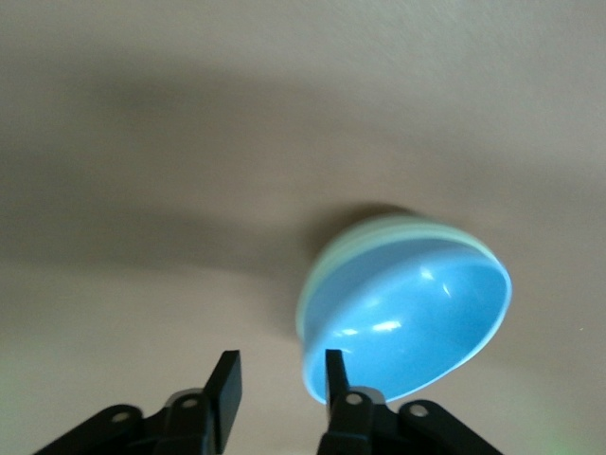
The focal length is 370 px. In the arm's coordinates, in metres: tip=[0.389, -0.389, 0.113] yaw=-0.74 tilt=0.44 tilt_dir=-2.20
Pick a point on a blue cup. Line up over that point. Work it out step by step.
Blue cup: at (407, 294)
Spot straight below the gripper: (281, 236)
Gap right in the image: about 0.090 m
Gap up in the image: about -0.039 m
Image right, in the arm's axes = (cos(yaw), sin(yaw)) = (cos(-0.74), sin(-0.74)) = (0.738, -0.674)
Image up, in the arm's axes = (-sin(yaw), cos(yaw)) = (0.674, 0.738)
Move = gap right * image right + gap up * image up = 0.090 * (0.738, -0.674) + (-0.039) * (0.674, 0.738) = (0.040, -0.089) m
New position = tip + move = (0.389, -0.389) + (0.040, -0.089) = (0.429, -0.478) m
Length of the move = sqrt(0.040^2 + (-0.089)^2) = 0.098 m
Lined up before the move (within 0.02 m)? 0.098 >= 0.02, so no
